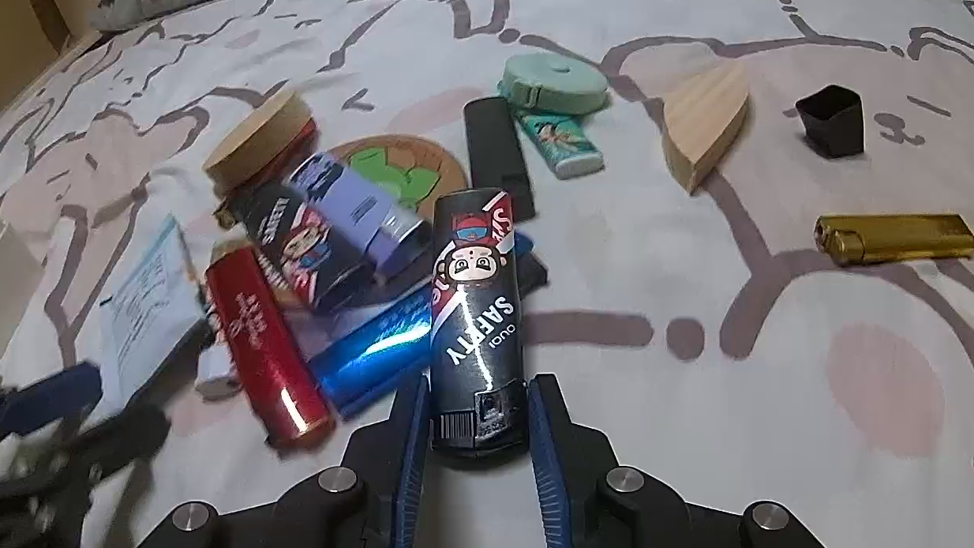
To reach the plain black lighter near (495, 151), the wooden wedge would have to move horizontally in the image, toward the left.
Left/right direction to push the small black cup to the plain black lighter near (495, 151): left.
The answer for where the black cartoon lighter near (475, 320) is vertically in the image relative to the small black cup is down.
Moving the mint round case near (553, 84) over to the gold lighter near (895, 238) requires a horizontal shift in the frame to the right.
